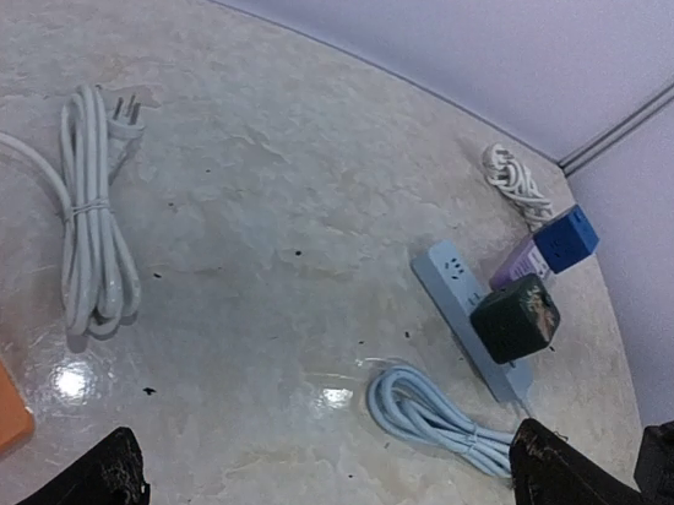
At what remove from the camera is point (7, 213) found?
22.5 cm

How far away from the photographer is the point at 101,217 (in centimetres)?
23.1

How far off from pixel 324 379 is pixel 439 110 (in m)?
0.445

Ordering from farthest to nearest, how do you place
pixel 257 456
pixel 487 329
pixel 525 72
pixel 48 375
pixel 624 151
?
pixel 624 151 > pixel 525 72 > pixel 487 329 > pixel 257 456 > pixel 48 375

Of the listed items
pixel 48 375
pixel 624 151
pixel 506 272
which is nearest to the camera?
pixel 48 375

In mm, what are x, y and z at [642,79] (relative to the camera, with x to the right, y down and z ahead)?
(582, -319, 631)

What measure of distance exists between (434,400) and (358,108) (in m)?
0.328

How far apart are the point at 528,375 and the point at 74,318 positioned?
39.6 cm

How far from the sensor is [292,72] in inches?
17.69

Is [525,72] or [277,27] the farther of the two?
[525,72]

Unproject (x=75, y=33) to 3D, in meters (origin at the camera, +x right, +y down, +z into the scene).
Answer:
(-0.240, -0.201, 0.312)

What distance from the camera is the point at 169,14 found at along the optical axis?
390 millimetres

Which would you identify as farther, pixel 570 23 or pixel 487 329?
pixel 570 23

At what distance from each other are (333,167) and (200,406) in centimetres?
25.5

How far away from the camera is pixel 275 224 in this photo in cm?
34.4

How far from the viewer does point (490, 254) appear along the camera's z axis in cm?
49.7

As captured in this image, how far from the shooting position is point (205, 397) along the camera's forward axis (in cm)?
25.3

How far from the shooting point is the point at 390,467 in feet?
0.983

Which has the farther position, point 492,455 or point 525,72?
point 525,72

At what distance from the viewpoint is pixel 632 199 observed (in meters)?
0.729

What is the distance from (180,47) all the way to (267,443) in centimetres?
36.4

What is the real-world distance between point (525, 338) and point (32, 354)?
1.196 feet

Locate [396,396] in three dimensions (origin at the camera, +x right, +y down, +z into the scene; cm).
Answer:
(4.8, 11.5, 33.2)
